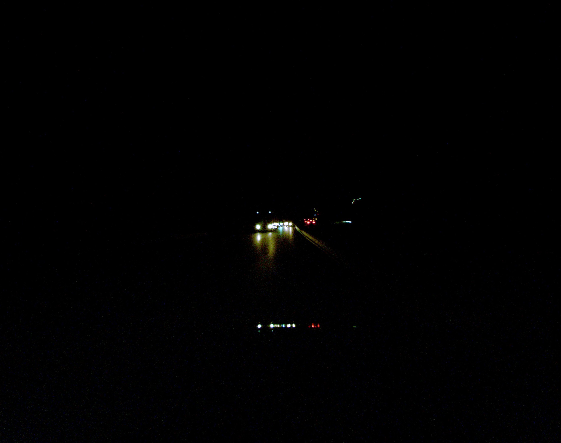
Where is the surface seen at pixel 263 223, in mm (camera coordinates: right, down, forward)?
(-2801, -7, 30968)

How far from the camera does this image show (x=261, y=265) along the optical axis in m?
7.52

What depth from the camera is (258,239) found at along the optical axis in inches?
709

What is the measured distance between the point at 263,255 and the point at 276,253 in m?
0.86

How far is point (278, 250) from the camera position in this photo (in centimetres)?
1128

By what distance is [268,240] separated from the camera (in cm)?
1691

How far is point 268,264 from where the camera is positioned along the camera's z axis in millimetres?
7555

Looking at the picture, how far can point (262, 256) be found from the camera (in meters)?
9.46

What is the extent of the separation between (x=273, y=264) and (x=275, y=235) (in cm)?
1490

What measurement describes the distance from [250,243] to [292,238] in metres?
4.70

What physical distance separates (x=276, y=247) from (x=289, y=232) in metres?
15.8

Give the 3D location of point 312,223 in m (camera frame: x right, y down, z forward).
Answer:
(8.03, 0.07, 51.79)

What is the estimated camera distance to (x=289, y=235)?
22.7 metres

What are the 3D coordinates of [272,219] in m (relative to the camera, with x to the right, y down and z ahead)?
(-1.48, -0.75, 31.34)

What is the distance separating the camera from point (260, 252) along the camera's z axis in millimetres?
10827

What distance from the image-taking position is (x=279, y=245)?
1333cm
